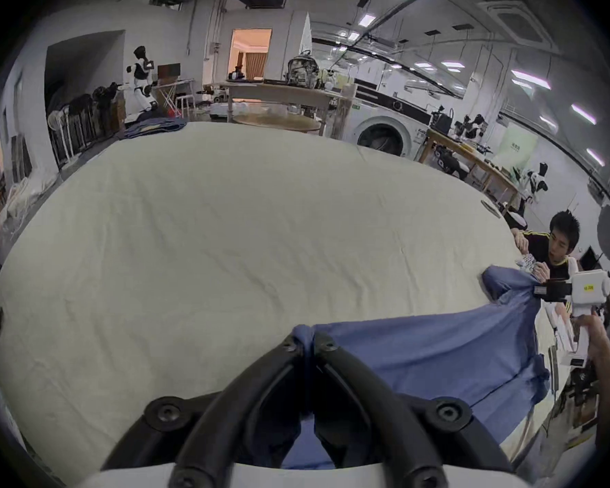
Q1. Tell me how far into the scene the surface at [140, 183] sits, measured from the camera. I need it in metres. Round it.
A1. The depth is 0.32m.

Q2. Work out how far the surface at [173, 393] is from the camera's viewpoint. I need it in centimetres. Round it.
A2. Estimated at 13cm.

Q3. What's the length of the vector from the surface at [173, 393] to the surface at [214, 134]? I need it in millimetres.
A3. The distance is about 722mm.

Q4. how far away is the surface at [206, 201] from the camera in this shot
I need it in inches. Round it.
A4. Depth: 13in.

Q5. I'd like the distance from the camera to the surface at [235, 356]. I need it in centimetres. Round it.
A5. Estimated at 17cm.

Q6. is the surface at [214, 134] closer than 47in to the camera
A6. yep

